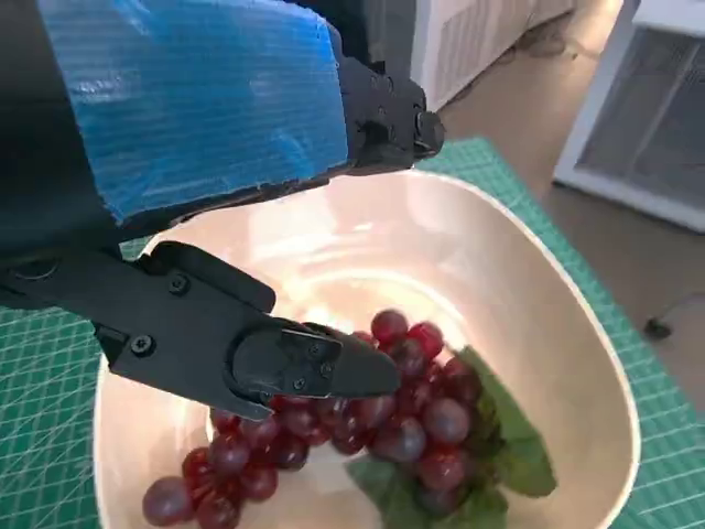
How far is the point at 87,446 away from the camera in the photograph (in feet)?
0.742

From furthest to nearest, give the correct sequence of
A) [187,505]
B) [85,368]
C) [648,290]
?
[648,290] → [85,368] → [187,505]

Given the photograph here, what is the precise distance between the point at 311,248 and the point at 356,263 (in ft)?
0.108

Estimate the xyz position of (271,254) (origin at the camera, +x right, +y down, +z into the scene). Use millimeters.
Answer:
(-53, -9, 290)

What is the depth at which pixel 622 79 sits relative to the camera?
3.976 feet

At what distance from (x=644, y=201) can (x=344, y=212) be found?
1.412 m

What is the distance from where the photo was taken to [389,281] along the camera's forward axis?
295 mm

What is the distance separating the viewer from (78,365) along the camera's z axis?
261mm

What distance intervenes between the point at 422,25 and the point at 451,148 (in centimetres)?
129.2

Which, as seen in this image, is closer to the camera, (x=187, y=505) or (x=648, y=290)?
(x=187, y=505)

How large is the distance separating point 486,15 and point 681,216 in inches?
42.25

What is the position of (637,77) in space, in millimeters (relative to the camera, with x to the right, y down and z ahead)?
(794, -526, 1186)

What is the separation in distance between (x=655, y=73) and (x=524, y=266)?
49.64 inches

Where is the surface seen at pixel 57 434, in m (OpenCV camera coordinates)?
(-0.158, 0.090, 0.230)

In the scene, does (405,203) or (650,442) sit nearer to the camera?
(650,442)

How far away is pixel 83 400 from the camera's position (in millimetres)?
245

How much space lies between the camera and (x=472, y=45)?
5.758ft

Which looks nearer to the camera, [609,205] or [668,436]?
[668,436]

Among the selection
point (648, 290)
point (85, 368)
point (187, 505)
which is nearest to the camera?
point (187, 505)

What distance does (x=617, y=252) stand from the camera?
1.242 m

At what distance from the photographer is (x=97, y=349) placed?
27.0 centimetres

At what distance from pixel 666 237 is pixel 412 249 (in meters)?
1.333

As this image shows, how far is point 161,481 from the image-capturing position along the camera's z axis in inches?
7.13
